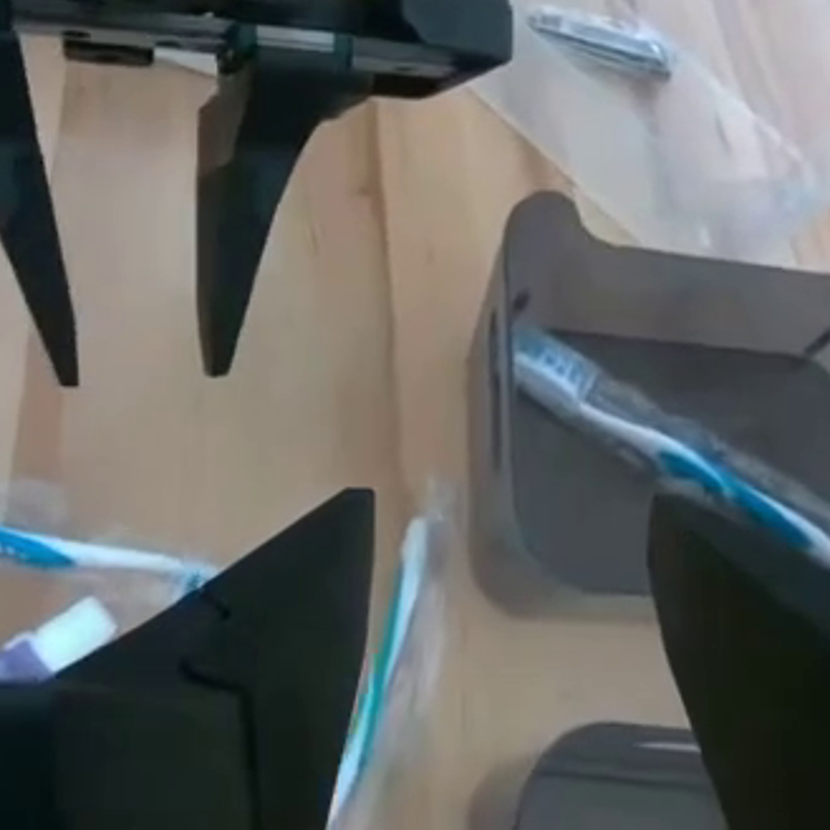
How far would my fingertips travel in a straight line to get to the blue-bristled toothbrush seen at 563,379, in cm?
roughly 21.8 centimeters
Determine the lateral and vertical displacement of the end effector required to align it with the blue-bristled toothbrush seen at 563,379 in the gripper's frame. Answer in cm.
right: 3.3 centimeters, down: 5.7 centimeters
